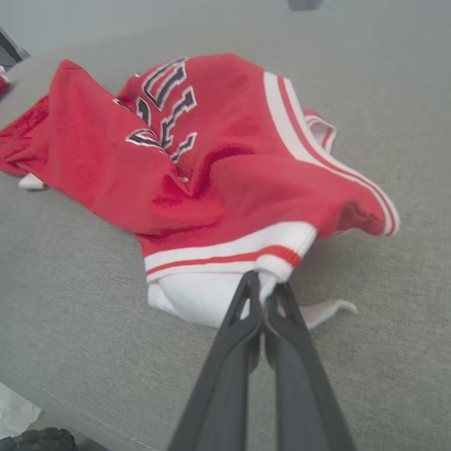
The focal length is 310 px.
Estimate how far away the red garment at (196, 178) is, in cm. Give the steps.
Real span ≈ 13.0 cm
Endpoints: (143, 251), (272, 74)
Span in the image = √((272 - 143)² + (251 - 74)²) = 219 px
Distance from the camera = focal length · real span / span in the image = 310 · 13.0 / 219 = 18.4 cm
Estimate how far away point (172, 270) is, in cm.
15.7
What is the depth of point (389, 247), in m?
0.19
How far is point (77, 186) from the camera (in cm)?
27.1
